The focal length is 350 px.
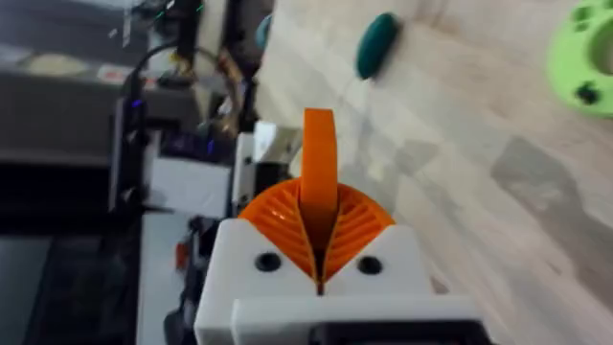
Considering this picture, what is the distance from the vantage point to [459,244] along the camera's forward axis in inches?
13.36

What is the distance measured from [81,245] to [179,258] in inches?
114.16

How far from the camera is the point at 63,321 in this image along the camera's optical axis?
149.73 inches

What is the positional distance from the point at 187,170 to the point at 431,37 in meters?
0.305

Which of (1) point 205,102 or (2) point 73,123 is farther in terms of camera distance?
(2) point 73,123

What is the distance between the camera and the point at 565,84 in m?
0.243

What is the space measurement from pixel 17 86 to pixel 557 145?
3316mm

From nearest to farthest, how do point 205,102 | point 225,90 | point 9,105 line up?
point 225,90, point 205,102, point 9,105

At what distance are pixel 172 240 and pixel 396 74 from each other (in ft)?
8.158

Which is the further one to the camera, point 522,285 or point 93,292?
point 93,292

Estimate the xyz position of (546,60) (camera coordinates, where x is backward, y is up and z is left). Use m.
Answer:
(-0.275, 0.084, -0.185)

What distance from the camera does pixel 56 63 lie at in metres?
2.768

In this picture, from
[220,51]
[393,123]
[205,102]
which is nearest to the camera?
[393,123]

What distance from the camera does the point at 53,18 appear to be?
3.398 meters

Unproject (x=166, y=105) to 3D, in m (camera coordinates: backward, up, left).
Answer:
(-2.977, 0.521, 1.229)

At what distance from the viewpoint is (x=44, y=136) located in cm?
275.3

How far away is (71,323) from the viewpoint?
150.13 inches

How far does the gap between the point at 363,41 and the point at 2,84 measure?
10.197ft

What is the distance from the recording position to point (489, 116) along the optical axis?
31.7 centimetres

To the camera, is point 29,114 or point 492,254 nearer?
point 492,254

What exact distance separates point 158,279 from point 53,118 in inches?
61.09

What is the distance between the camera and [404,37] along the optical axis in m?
0.429

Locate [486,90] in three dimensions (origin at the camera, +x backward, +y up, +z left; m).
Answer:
(-0.323, 0.071, -0.161)
